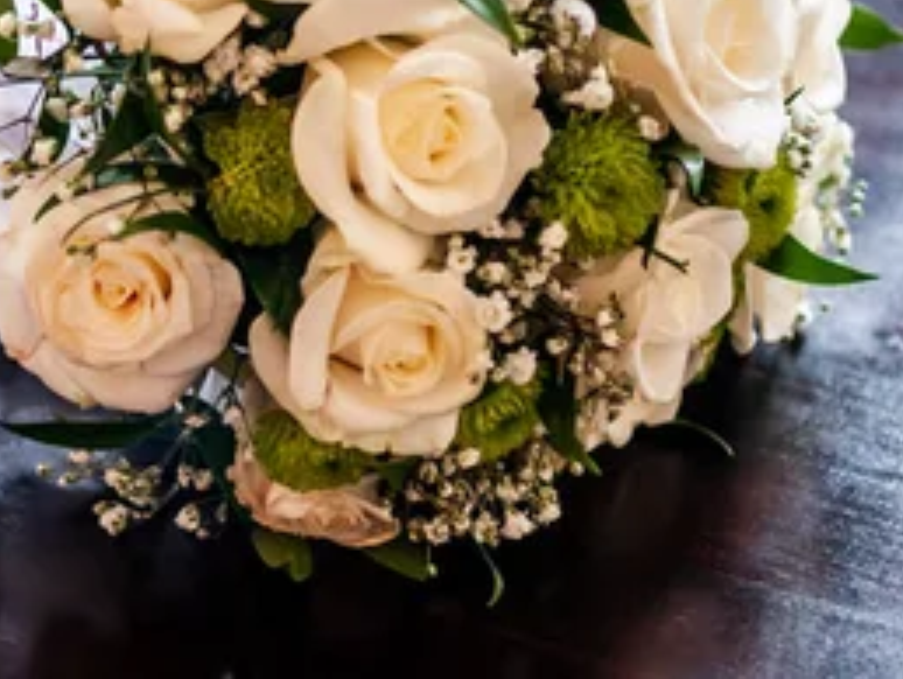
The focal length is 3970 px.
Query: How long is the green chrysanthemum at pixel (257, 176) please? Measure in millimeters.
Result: roughly 31 millimetres
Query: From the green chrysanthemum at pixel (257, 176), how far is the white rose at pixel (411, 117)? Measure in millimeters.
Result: roughly 39 millimetres
